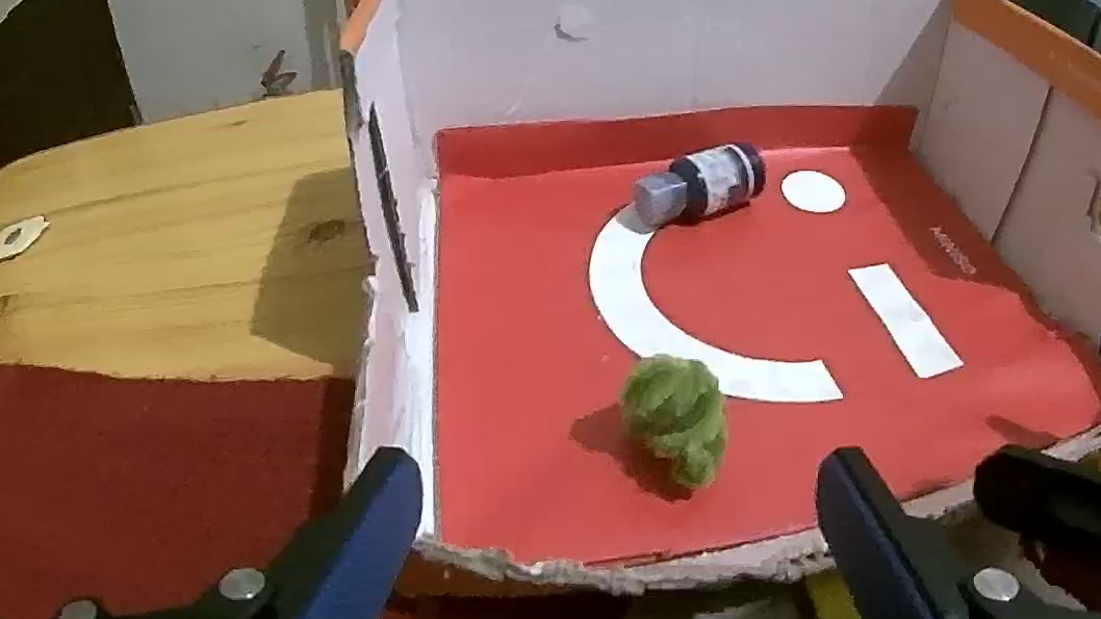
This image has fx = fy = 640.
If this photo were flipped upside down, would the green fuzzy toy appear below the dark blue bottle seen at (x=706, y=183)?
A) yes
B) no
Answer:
B
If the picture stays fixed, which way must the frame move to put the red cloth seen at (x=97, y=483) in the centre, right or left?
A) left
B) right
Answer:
A
